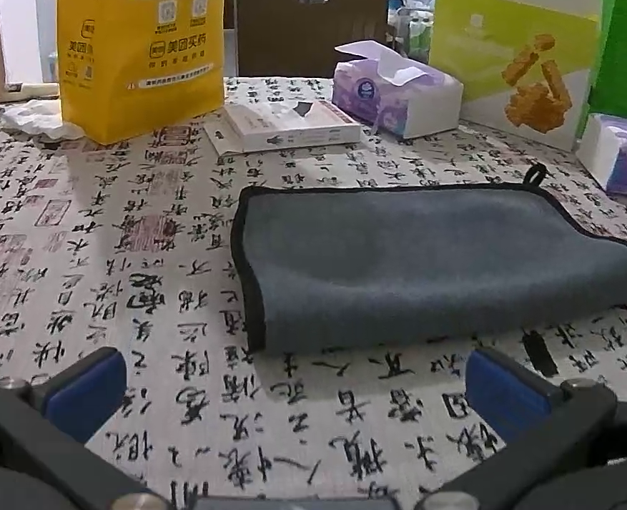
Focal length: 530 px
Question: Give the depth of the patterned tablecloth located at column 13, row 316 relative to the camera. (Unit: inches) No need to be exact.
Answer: 12

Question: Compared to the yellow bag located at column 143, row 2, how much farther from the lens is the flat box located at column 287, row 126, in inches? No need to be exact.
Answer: 3

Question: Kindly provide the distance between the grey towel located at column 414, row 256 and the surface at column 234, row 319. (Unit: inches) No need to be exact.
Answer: 5

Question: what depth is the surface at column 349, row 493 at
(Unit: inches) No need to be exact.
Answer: 9

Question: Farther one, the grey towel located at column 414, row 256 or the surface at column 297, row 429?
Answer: grey towel located at column 414, row 256

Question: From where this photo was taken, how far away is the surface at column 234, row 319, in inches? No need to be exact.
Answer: 13

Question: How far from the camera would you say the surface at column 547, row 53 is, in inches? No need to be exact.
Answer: 22

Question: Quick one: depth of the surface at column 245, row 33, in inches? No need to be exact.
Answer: 49

